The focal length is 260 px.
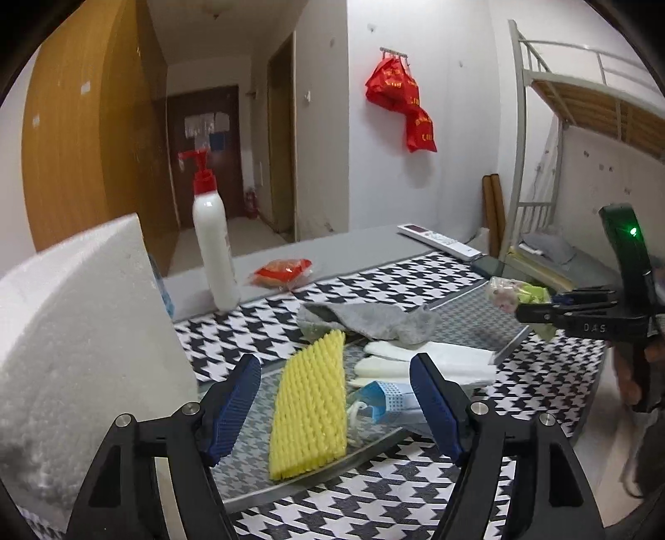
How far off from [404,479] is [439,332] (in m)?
0.172

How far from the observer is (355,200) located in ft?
4.459

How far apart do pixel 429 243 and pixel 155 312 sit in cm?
47.2

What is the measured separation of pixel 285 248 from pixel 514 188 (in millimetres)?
1254

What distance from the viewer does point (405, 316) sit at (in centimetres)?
28.3

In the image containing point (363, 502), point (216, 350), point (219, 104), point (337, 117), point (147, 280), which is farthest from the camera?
point (219, 104)

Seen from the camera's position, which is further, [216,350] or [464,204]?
[464,204]

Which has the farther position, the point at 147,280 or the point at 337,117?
the point at 337,117

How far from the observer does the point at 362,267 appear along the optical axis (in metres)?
0.406

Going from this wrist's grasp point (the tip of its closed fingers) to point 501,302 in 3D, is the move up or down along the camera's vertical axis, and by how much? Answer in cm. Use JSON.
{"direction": "up", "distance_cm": 2.1}

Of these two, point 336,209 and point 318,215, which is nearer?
point 336,209

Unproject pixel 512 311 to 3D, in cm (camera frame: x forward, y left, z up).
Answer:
(21.2, -17.9, -2.2)

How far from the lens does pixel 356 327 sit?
25.1 cm

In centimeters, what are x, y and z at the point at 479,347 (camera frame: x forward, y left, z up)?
(24.4, -15.8, -6.4)

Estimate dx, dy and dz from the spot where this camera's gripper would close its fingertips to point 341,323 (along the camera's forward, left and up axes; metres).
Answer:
(0.125, -0.007, 0.000)

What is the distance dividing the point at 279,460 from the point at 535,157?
2483mm

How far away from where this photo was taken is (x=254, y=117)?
2705 millimetres

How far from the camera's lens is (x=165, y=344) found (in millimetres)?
159

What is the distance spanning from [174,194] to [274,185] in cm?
165.2

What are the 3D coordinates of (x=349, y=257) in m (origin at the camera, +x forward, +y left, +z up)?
(0.438, -0.025, 0.054)

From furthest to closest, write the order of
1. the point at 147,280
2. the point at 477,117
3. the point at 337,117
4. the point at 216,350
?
the point at 477,117 → the point at 337,117 → the point at 216,350 → the point at 147,280

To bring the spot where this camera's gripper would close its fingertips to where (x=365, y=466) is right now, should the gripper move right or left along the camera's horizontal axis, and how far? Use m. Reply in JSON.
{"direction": "right", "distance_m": 0.022}

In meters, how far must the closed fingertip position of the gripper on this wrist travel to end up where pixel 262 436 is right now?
0.104

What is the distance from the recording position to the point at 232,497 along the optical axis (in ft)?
0.398

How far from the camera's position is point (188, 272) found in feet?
1.333

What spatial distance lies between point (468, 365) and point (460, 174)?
196.0 cm

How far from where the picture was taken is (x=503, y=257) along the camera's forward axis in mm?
1220
